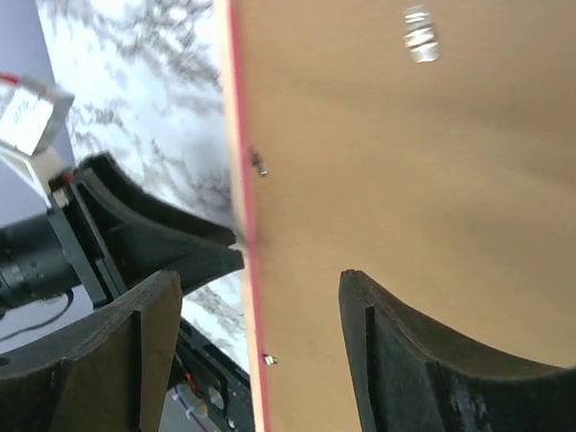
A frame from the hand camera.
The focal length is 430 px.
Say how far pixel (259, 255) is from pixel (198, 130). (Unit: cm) 11.5 centimeters
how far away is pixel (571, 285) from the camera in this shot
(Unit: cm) 18.7 centimeters
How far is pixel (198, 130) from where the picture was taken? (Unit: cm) 35.4 centimeters
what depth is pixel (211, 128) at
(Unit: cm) 34.0 centimeters
